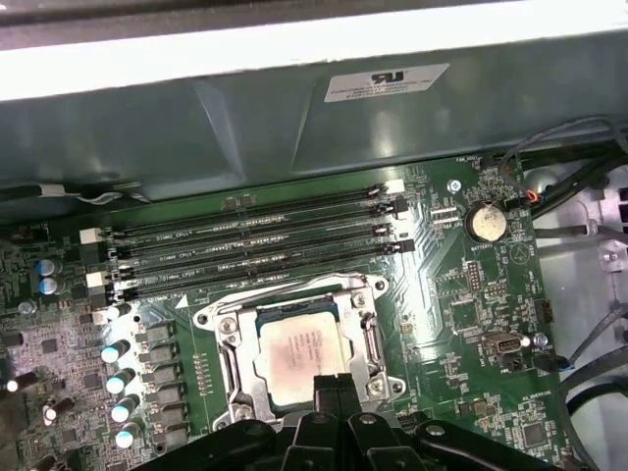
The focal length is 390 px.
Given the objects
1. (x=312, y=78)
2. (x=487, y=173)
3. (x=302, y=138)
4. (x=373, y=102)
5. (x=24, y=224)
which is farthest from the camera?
(x=487, y=173)

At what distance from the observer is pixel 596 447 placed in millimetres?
235

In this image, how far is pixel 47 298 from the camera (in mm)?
190

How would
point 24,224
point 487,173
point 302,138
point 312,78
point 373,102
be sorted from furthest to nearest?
point 487,173
point 24,224
point 302,138
point 373,102
point 312,78

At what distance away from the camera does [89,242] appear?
0.578 feet

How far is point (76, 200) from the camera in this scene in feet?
0.563

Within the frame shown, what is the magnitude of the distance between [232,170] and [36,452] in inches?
6.55

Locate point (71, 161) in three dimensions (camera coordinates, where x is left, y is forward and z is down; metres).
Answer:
(0.078, 0.126, -0.025)

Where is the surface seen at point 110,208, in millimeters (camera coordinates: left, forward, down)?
(100, 191, -15)

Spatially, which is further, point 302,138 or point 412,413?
point 412,413

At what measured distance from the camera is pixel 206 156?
145mm

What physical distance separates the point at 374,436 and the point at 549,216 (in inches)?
8.02

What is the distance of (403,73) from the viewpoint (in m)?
0.095

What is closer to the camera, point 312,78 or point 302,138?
point 312,78

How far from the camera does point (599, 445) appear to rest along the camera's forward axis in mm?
236

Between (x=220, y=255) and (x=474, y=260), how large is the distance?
0.139 m

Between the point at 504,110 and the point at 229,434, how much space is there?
14.3 cm

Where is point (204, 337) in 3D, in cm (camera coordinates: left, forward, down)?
(5.5, 19.8, 5.0)

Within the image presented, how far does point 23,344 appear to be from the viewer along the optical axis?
0.188 m

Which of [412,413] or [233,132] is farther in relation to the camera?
[412,413]

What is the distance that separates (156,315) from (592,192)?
269 millimetres

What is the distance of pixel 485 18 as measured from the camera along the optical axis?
0.201 ft

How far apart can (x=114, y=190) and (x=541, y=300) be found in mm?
230
